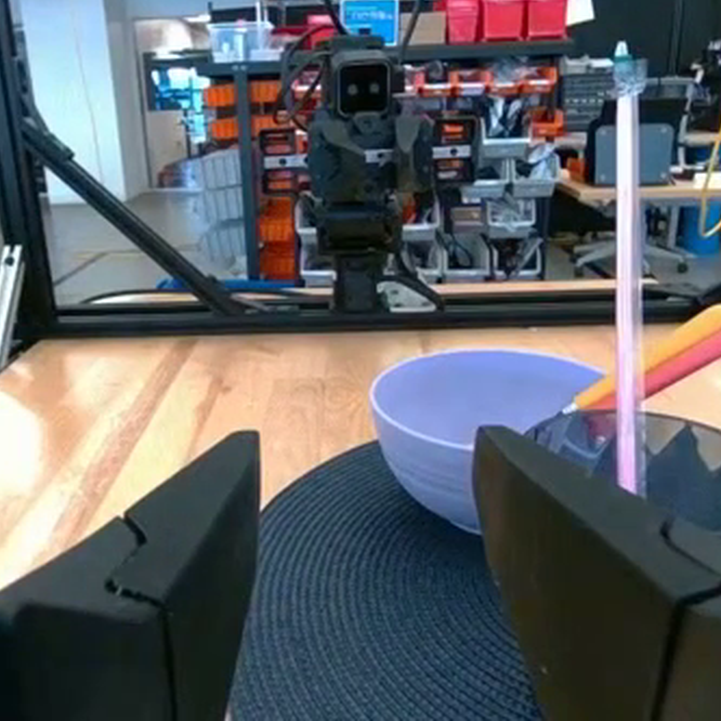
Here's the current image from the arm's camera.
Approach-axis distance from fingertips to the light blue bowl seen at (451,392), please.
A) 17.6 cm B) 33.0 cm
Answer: B
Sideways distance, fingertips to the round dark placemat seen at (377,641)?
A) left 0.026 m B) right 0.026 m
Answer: B
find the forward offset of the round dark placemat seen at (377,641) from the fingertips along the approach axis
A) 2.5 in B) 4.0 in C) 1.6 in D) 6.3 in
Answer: D
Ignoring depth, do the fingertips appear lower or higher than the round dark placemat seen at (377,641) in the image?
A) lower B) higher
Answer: B
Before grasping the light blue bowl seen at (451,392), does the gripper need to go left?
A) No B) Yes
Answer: A
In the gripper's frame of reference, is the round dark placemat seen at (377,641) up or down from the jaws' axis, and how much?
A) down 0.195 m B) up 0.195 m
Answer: A
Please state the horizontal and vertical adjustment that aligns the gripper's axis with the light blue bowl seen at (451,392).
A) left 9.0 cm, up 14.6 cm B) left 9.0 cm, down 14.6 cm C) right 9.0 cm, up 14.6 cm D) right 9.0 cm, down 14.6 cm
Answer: D
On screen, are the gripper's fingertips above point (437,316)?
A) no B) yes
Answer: A
